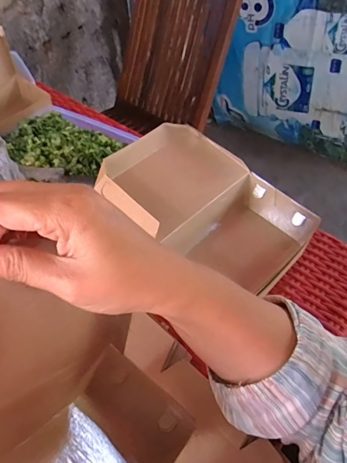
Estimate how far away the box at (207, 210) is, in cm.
47.1
